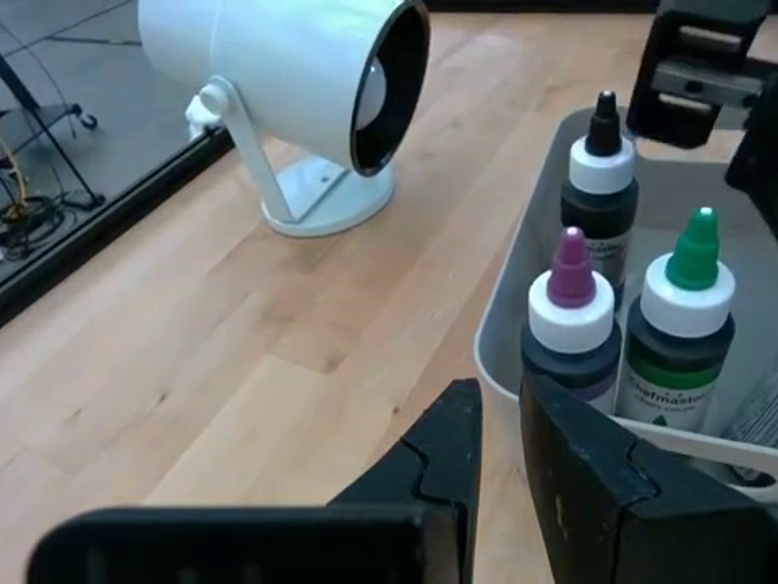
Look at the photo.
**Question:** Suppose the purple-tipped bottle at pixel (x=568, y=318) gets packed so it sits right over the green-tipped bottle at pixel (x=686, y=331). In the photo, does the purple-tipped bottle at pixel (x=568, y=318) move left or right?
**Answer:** Right.

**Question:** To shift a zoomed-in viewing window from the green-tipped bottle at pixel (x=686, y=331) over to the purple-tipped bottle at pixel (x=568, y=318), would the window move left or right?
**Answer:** Left.

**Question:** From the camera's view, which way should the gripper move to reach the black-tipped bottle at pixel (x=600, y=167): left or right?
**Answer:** Right.

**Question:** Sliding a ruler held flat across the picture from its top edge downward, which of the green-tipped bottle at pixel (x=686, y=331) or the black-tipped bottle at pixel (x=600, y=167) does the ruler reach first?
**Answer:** The black-tipped bottle.

